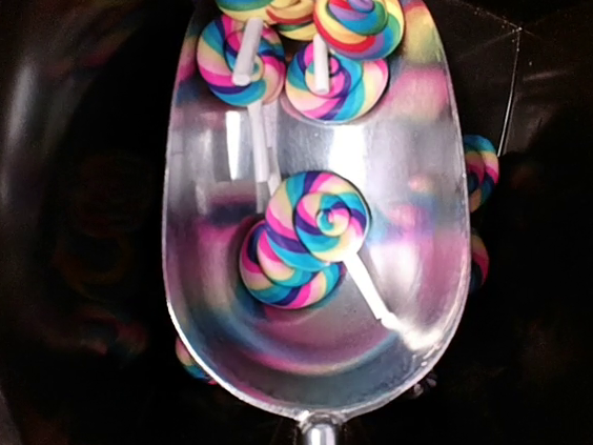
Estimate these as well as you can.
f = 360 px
**Question:** From where this photo was taken, how far away is pixel 234,323?
(A) 79 millimeters (B) 39 millimeters
**Answer:** (A)

**Question:** If I'm looking through this camera, how far away is the metal scoop near 393,258?
(A) 89 millimeters (B) 187 millimeters (C) 129 millimeters
**Answer:** (A)

**Question:** What's the distance to pixel 294,292 from the camera position?
(A) 89 millimeters (B) 755 millimeters (C) 182 millimeters (D) 371 millimeters
**Answer:** (A)

**Question:** So how far away from us is pixel 309,241 in this picture?
(A) 44 millimeters (B) 85 millimeters
**Answer:** (B)

**Question:** Is pixel 399,168 nearer than 200 millimeters to the camera or not?
(A) No (B) Yes
**Answer:** (B)

